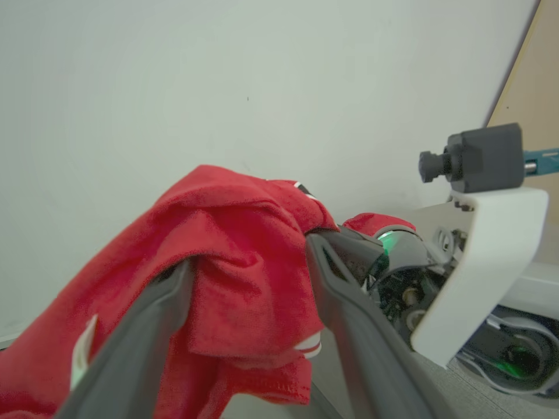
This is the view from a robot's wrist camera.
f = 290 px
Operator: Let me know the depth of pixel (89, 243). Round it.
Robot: 22 in
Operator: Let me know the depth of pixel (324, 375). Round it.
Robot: 20 in
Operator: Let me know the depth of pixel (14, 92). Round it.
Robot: 16 in
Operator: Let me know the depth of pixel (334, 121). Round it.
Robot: 35 in
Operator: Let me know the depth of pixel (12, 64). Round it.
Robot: 15 in
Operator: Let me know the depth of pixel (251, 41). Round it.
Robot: 25 in
